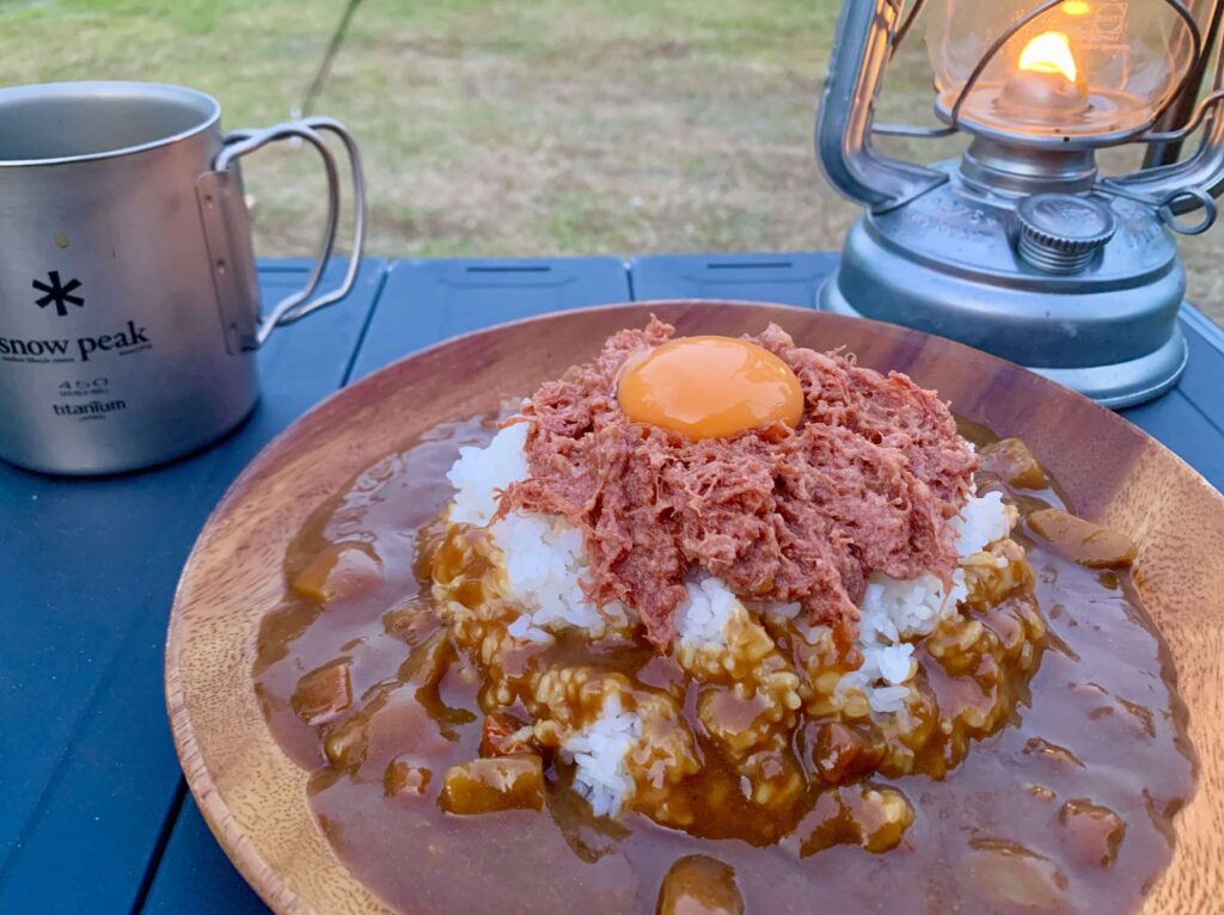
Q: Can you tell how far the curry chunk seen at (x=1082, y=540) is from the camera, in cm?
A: approx. 32.4 centimeters
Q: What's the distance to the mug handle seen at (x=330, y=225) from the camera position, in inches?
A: approx. 15.7 inches
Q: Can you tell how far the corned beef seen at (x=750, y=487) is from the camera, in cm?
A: approx. 29.8 centimeters
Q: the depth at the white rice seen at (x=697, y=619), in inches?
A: approx. 11.7 inches
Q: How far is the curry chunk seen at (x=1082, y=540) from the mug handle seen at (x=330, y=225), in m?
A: approx. 0.212 meters
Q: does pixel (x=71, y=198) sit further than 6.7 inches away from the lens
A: yes
